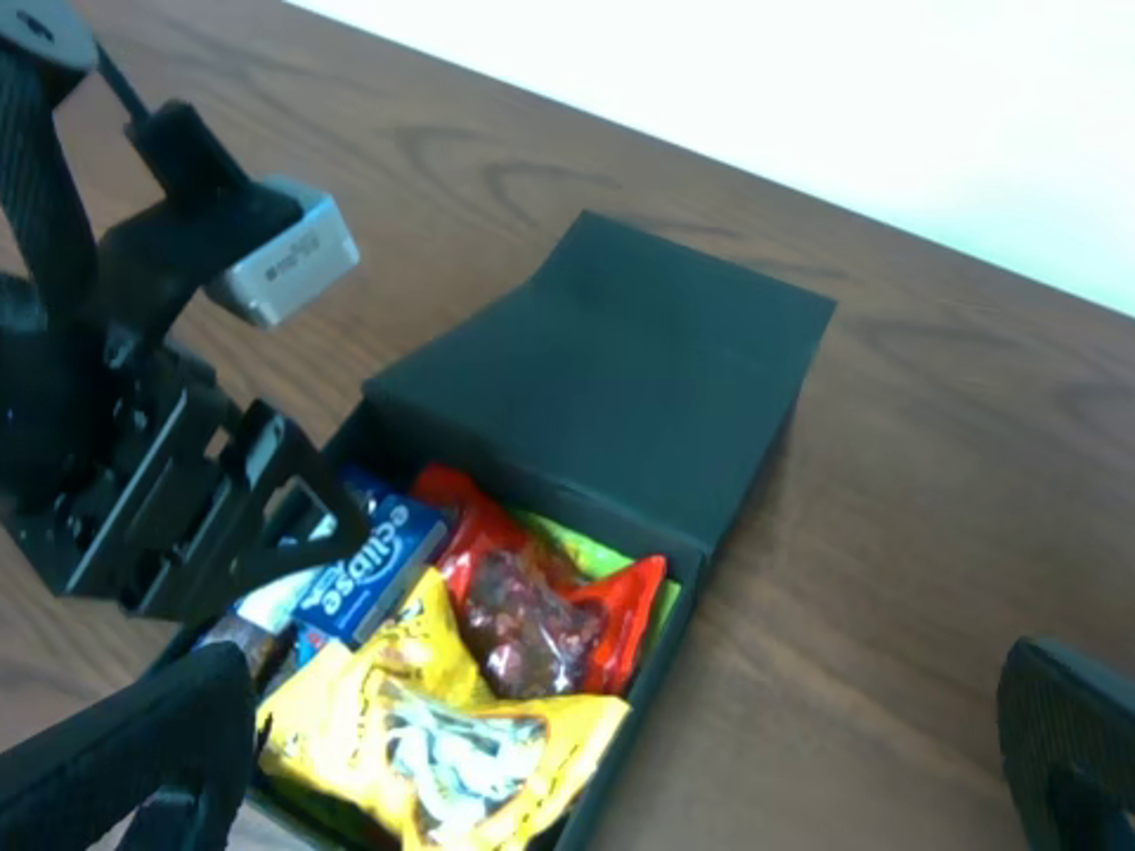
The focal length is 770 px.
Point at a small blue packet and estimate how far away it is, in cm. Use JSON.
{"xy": [341, 606], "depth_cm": 35.1}
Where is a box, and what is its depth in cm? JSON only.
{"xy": [604, 398], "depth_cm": 44.8}
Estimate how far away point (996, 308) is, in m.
0.53
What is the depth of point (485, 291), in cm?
54.2
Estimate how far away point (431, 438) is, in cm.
40.8
